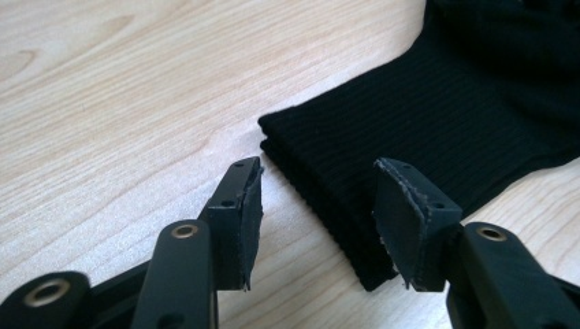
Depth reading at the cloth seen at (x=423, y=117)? about 12.6 centimetres
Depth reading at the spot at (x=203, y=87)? about 14.6 centimetres
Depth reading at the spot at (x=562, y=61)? about 13.5 centimetres
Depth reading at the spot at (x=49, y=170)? about 12.3 centimetres
